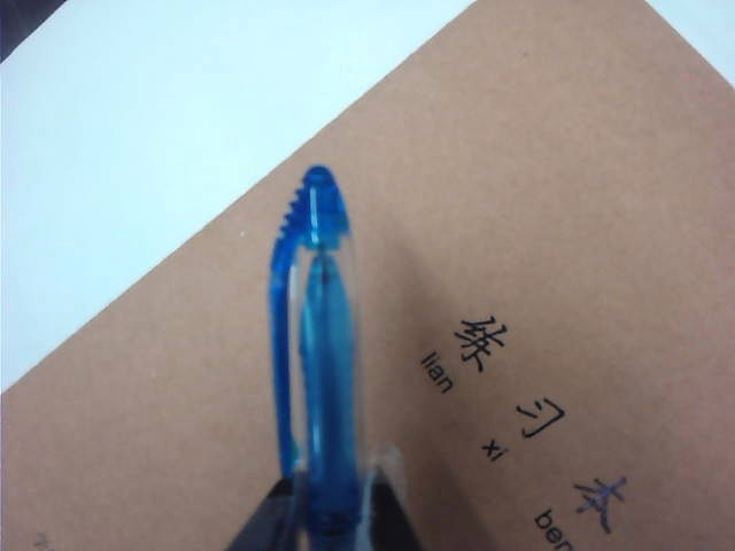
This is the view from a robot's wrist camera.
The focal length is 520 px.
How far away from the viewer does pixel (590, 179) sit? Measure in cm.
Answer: Approximately 13.1 centimetres.
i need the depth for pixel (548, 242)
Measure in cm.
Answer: Approximately 13.1 centimetres.
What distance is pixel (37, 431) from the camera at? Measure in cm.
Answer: Approximately 15.8 centimetres.
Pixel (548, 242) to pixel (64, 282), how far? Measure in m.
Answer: Approximately 0.145 metres.
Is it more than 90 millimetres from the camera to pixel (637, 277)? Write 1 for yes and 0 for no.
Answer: 1
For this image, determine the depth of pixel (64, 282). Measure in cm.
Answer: Approximately 16.5 centimetres.
